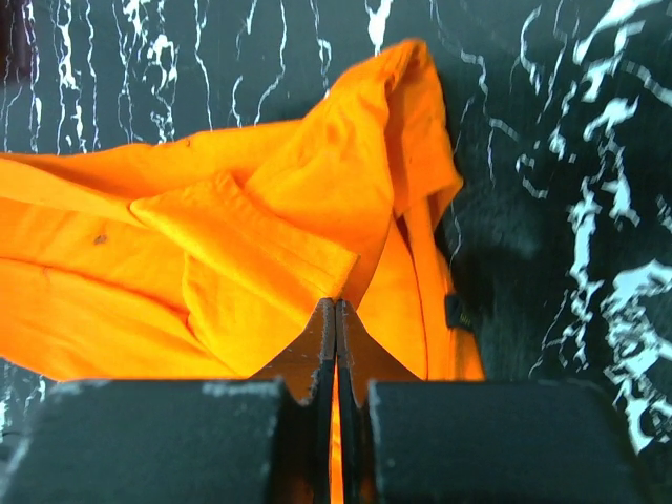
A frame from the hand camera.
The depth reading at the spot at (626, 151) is 18.7 centimetres.
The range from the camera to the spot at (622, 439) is 3.2 centimetres.
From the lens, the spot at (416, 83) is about 22.0 centimetres away.
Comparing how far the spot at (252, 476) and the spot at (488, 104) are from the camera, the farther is the spot at (488, 104).
